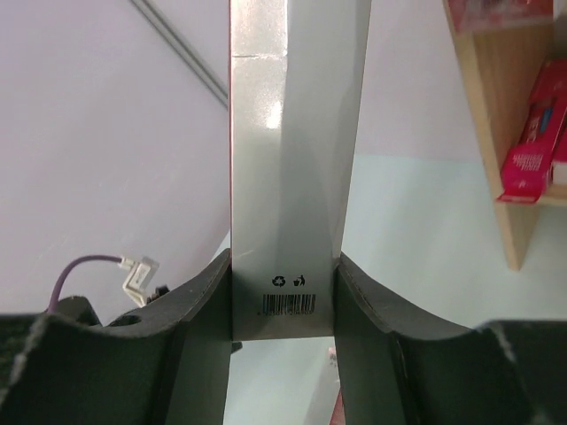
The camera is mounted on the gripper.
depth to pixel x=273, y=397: 24.4in
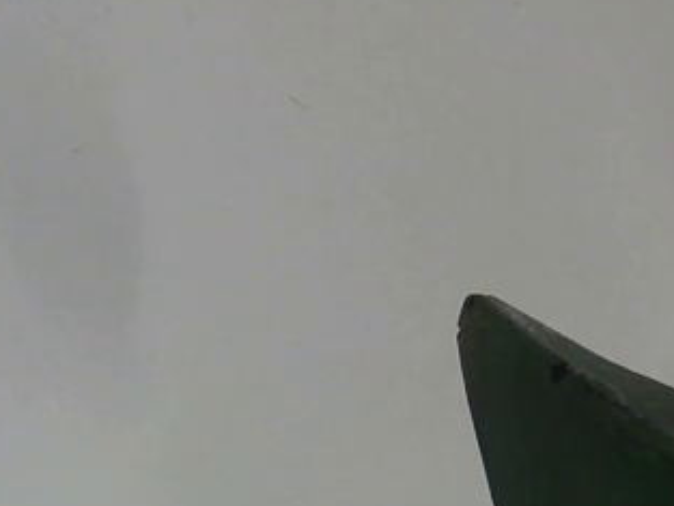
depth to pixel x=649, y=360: 16.9in
